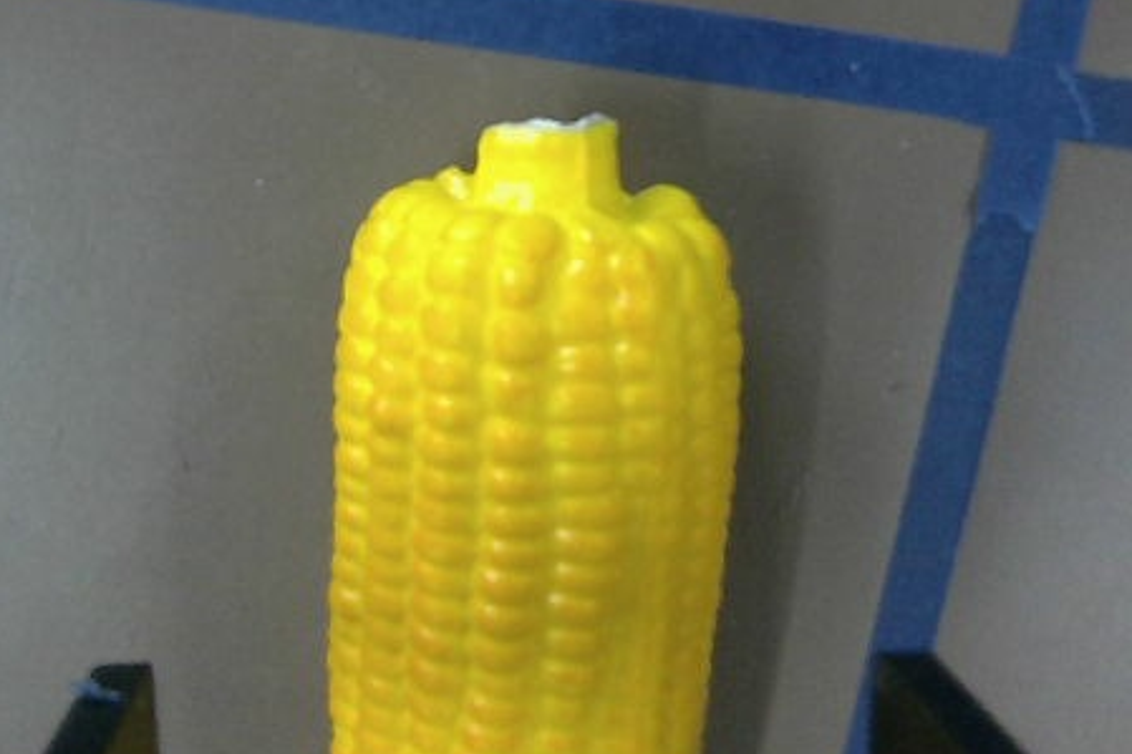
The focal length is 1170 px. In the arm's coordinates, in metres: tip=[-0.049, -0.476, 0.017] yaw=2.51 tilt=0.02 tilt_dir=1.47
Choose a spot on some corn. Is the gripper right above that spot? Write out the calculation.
Corn: pixel (540, 346)
Where the gripper would land: (506, 685)
Offset right in the image ≈ 0.003 m
Offset up in the image ≈ 0.052 m
Image right, in the arm's axes = (cos(yaw), sin(yaw)) = (cos(2.51), sin(2.51)) = (-0.807, 0.590)
Image up, in the arm's axes = (-sin(yaw), cos(yaw)) = (-0.590, -0.807)
Move = offset right × image right + offset up × image up = 0.003 × (-0.807, 0.590) + 0.052 × (-0.590, -0.807) = (-0.033, -0.040) m
New position = tip + move = (-0.049, -0.476) + (-0.033, -0.040) = (-0.082, -0.516) m
Length of the move = √((-0.033)² + (-0.040)²) = 0.052 m
Lined up (within 0.02 m)? 0.052 ≥ 0.02, so no
